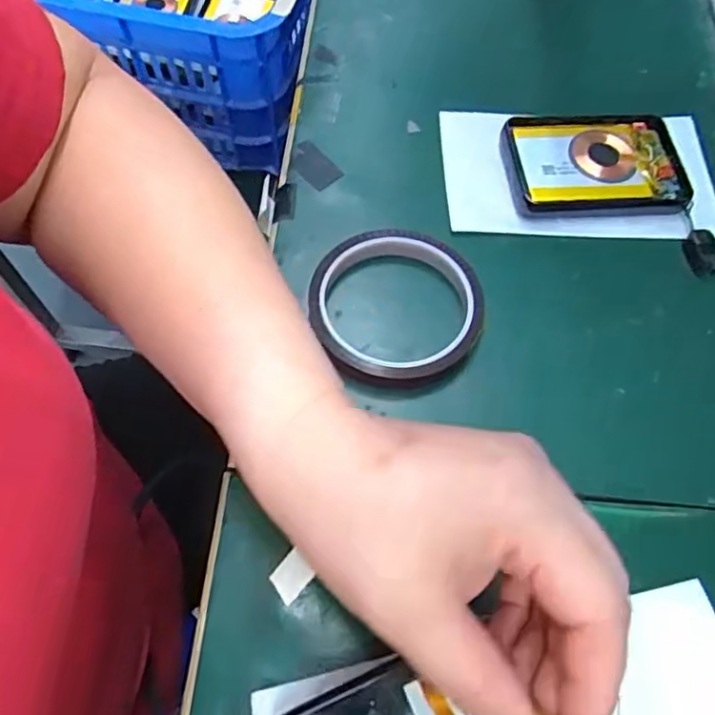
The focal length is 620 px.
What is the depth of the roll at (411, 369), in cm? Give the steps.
Endpoints: (307, 307), (484, 307)
True size ≈ 9.6 cm
Size in the image = 484 - 307 = 177 px
Distance = focal length * true size / size in the image = 620 * 9.6 / 177 = 33.6 cm
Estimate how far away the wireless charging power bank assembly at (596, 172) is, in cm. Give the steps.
Endpoints: (504, 167), (682, 162)
True size ≈ 11.1 cm
Size in the image = sqrt((682 - 504)^2 + (167 - 162)^2) = 178 px
Distance = focal length * true size / size in the image = 620 * 11.1 / 178 = 38.7 cm
